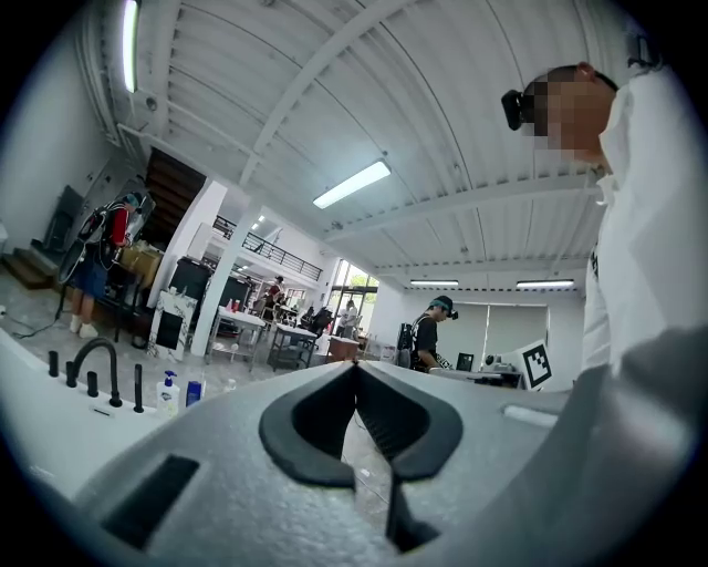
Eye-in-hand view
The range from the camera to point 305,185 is 2.3 metres.
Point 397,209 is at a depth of 2.3 metres.
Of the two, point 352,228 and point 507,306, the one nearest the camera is point 352,228.
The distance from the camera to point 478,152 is 1.2 metres.
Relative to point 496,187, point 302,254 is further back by 4.6 metres.
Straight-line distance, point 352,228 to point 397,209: 0.9 metres.
